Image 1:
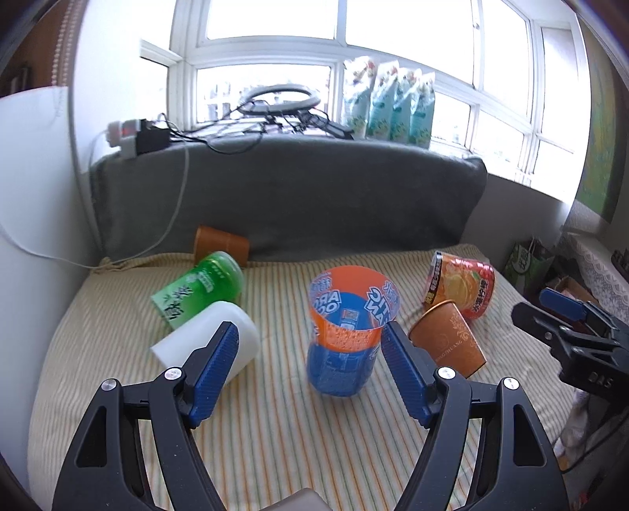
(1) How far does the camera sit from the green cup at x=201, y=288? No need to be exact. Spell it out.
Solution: twenty-six centimetres
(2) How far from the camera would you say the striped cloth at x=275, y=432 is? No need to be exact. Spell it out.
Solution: eighteen centimetres
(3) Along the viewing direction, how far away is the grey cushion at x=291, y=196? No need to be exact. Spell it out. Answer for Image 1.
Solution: thirty-nine centimetres
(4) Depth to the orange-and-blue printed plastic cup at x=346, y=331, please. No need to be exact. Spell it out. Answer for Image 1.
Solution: fifteen centimetres
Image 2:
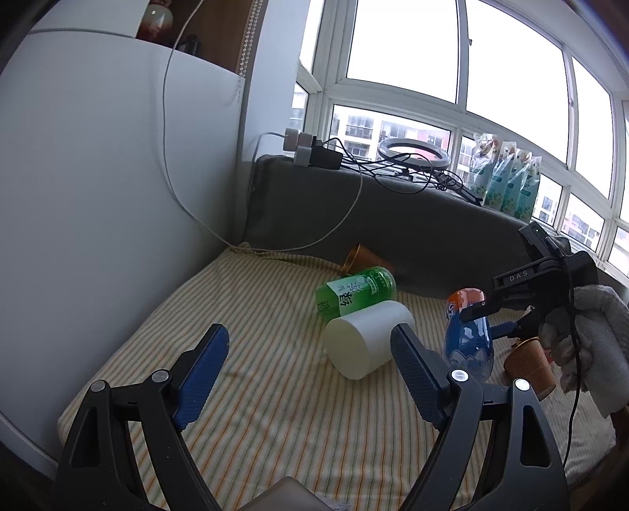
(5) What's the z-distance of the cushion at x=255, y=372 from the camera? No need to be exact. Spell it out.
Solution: twenty-four centimetres
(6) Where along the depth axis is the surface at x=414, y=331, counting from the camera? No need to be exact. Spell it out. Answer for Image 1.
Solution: twenty-four centimetres
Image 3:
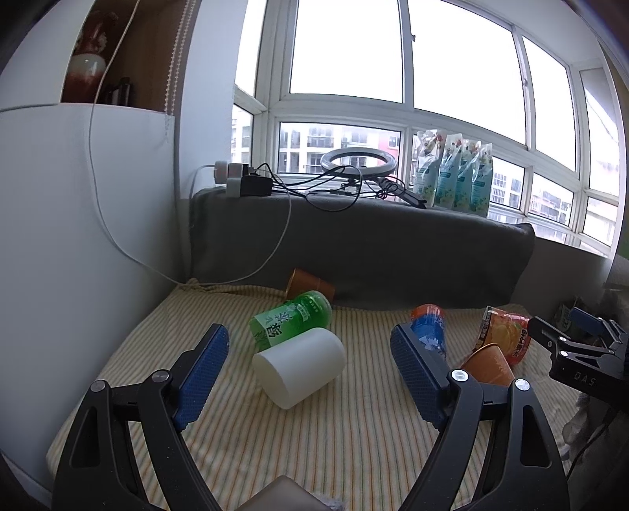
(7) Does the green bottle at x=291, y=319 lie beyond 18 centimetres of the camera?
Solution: yes
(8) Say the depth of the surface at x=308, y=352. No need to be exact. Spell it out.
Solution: twenty-five centimetres
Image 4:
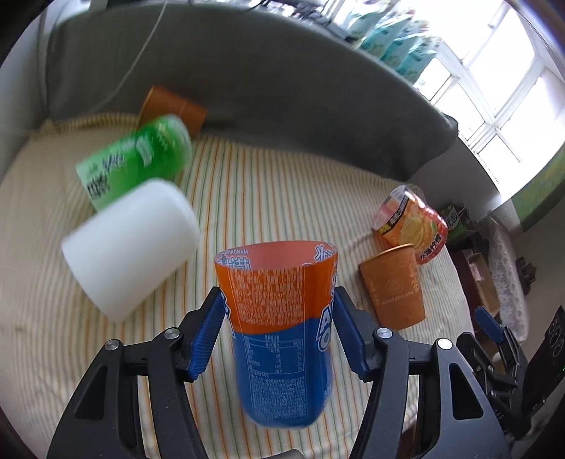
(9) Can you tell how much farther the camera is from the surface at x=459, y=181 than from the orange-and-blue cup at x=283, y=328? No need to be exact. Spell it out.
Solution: forty-one centimetres
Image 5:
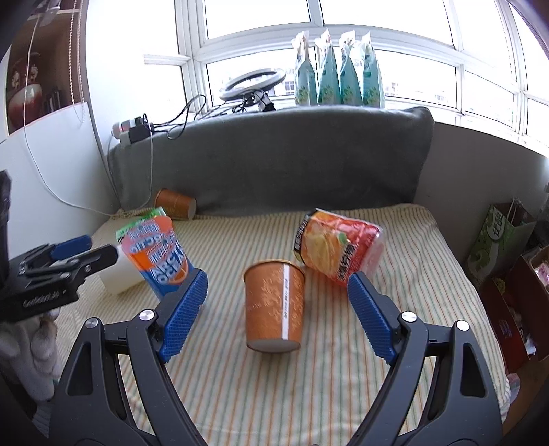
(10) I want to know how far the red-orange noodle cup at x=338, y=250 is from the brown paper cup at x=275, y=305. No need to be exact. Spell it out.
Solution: nine centimetres
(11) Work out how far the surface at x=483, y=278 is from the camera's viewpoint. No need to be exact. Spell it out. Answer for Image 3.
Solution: forty-seven centimetres
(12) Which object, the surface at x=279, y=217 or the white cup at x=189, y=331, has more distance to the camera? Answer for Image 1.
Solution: the surface at x=279, y=217
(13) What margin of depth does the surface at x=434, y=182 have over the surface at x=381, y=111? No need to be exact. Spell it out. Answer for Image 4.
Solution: eighteen centimetres
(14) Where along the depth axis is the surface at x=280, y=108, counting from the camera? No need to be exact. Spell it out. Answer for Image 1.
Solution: fifty-one centimetres
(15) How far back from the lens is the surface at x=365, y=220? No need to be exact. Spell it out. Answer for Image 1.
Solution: forty-five centimetres
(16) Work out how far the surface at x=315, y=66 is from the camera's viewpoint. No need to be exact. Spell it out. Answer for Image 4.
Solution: twenty-four centimetres
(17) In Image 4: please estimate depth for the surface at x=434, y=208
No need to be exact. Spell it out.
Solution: sixty-one centimetres
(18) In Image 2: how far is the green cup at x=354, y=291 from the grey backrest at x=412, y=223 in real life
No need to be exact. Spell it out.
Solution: twenty-two centimetres
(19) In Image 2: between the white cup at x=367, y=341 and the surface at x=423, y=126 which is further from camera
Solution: the surface at x=423, y=126
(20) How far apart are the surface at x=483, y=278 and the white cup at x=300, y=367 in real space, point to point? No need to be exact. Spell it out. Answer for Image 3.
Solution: forty-nine centimetres
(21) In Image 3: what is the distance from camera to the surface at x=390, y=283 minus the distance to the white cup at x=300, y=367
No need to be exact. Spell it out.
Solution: twenty-five centimetres
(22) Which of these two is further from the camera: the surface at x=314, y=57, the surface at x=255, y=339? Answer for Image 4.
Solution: the surface at x=314, y=57
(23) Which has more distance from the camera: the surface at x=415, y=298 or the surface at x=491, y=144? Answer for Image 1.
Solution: the surface at x=491, y=144
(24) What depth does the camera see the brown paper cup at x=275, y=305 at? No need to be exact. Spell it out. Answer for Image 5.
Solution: eighteen centimetres
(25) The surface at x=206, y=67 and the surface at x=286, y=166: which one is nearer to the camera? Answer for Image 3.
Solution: the surface at x=206, y=67
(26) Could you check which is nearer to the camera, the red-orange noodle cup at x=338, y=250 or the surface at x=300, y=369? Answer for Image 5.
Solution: the surface at x=300, y=369
